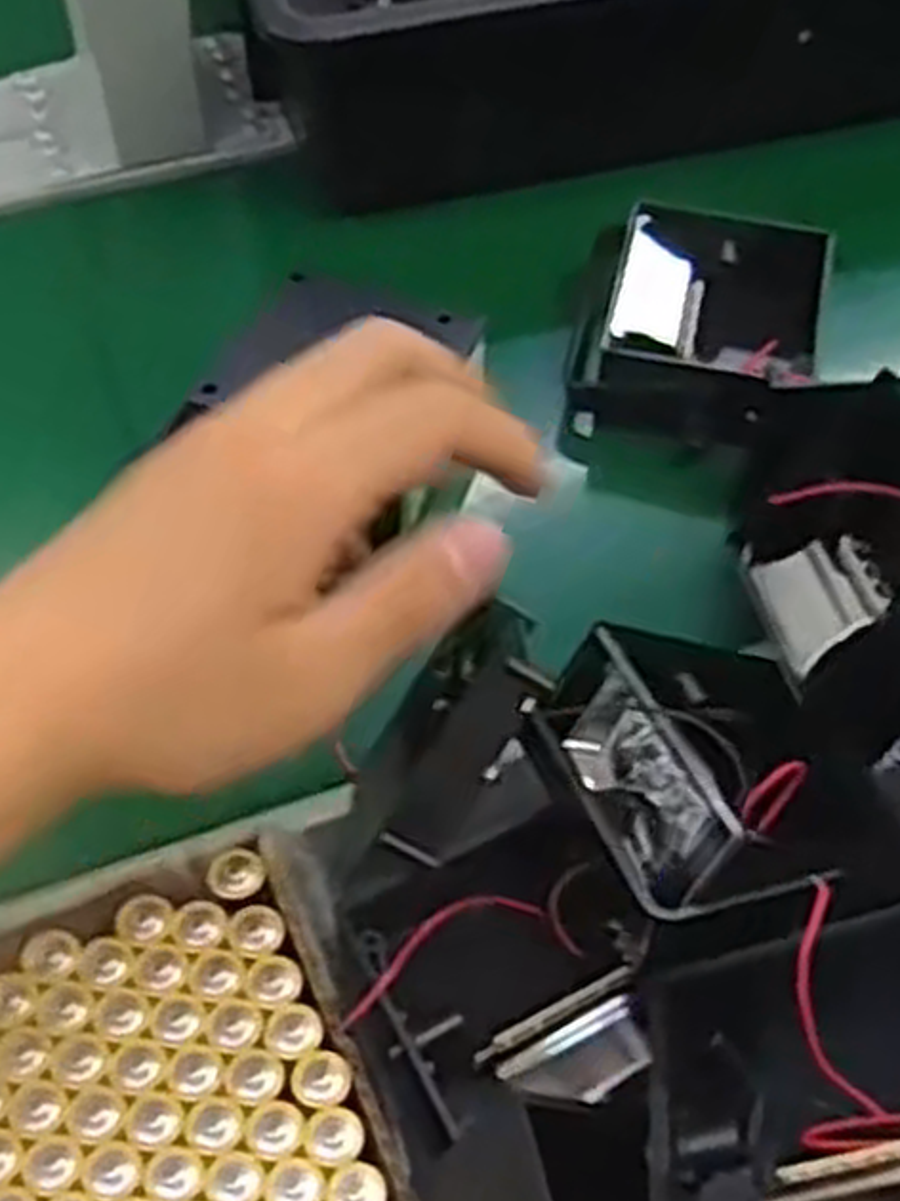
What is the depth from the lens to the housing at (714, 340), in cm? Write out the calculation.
Opposite edges: (579, 322), (820, 321)
True size parallel to the image plane ≈ 9.4 cm
Size in the image = √((820 - 579)² + (322 - 321)²) = 241 px
Focal length ≈ 1460 px
Depth = focal length · true size / size in the image = 1460 · 9.4 / 241 = 56.9 cm
